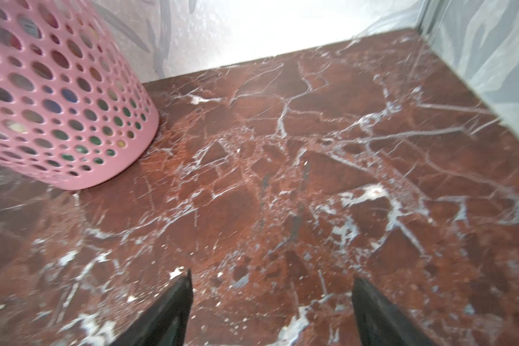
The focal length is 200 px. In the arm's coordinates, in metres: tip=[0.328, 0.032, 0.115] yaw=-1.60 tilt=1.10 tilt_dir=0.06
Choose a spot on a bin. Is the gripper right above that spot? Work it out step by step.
Bin: at (68, 104)
Where the gripper would land: (288, 304)
Gap right in the picture ≈ -0.225 m
Gap up in the picture ≈ 0.177 m
Picture right, in the arm's axes = (cos(yaw), sin(yaw)) = (cos(-1.60), sin(-1.60)) = (-0.029, -1.000)
Picture up, in the arm's axes = (-sin(yaw), cos(yaw)) = (1.000, -0.029)
Move = gap right × picture right + gap up × picture up = -0.225 × (-0.029, -1.000) + 0.177 × (1.000, -0.029) = (0.184, 0.220) m
Goal = tip + move = (0.328, 0.032) + (0.184, 0.220) = (0.512, 0.252) m
Distance to move = √(0.184² + 0.220²) = 0.287 m
Lined up (within 0.02 m)? 0.287 ≥ 0.02, so no
